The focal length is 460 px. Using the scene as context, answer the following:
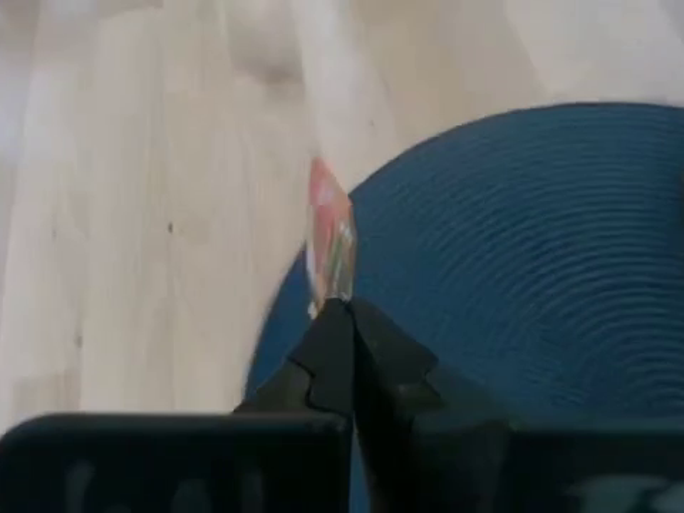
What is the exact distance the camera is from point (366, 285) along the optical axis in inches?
9.35

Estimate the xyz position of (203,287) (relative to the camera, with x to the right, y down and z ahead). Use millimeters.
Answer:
(-74, 16, 239)

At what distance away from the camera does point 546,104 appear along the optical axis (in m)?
0.288

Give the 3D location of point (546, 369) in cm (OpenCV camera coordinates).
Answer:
(9.4, 5.2, 22.2)

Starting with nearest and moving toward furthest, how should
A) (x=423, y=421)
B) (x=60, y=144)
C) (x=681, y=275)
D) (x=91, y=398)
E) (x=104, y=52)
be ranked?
(x=423, y=421)
(x=91, y=398)
(x=681, y=275)
(x=60, y=144)
(x=104, y=52)

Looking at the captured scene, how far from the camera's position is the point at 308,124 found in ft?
0.929

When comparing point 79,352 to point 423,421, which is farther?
point 79,352

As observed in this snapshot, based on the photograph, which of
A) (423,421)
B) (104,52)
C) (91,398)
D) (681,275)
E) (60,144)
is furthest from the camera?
(104,52)

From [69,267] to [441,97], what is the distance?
241 millimetres

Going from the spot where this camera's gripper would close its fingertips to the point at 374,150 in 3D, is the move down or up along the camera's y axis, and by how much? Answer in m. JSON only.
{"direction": "up", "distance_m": 0.081}

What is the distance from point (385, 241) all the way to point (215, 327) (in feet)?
0.323

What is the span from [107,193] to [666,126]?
12.82 inches

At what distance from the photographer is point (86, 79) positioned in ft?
0.989

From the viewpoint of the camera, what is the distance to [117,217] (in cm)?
25.7

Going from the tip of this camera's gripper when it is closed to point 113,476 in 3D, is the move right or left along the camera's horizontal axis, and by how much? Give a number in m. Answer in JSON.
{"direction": "left", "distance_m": 0.018}

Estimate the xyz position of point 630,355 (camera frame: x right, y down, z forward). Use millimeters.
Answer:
(133, 46, 225)

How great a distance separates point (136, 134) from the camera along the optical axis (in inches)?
11.08

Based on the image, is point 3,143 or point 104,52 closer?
point 3,143

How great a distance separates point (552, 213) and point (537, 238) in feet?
0.059

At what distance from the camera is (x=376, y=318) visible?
0.320ft

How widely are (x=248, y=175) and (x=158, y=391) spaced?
128 millimetres

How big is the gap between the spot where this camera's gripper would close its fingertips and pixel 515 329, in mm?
145

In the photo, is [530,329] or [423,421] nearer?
[423,421]

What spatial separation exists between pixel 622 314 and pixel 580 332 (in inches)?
0.90

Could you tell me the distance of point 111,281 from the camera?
24.1cm

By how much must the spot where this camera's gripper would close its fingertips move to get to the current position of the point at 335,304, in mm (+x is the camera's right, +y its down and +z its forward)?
(-3, -7, -3)

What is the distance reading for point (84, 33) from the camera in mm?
320
